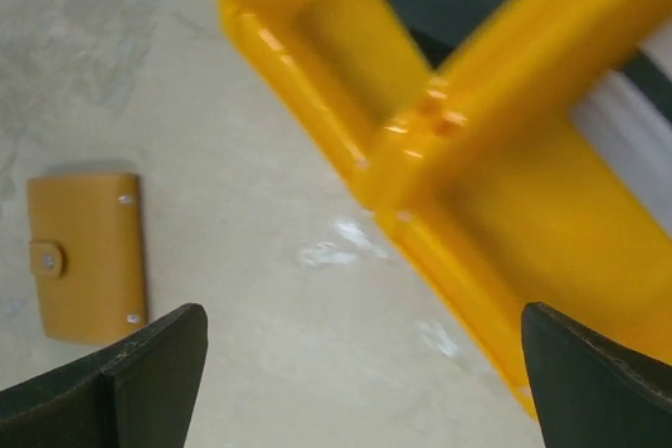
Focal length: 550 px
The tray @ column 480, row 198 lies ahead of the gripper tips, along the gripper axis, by 10.5 centimeters.
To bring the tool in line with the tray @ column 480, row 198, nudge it right.
